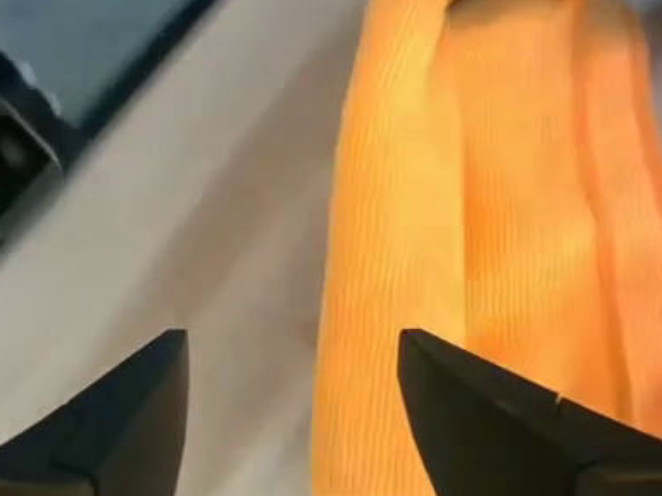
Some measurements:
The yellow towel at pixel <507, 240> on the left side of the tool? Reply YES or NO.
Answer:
NO.
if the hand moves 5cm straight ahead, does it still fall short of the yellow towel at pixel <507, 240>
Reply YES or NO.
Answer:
YES.
